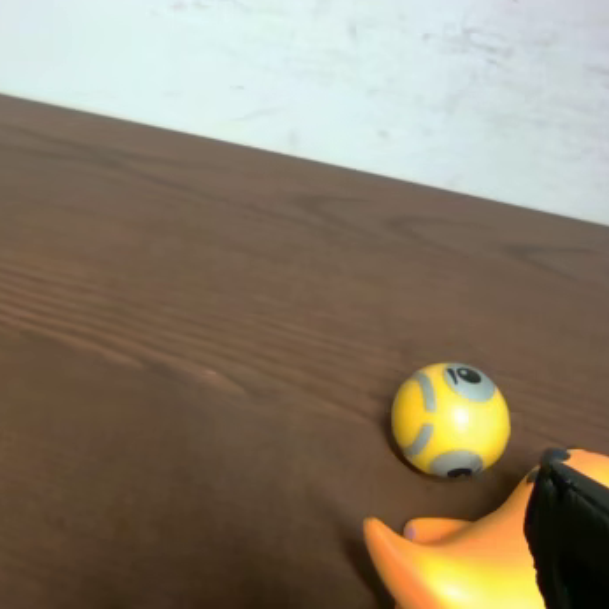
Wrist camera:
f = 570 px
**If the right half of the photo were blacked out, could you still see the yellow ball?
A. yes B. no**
B. no

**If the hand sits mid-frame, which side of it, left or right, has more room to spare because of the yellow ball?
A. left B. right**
A. left

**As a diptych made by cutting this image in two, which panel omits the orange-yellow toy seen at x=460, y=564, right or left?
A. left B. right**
A. left

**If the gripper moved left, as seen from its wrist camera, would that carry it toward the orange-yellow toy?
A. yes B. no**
B. no

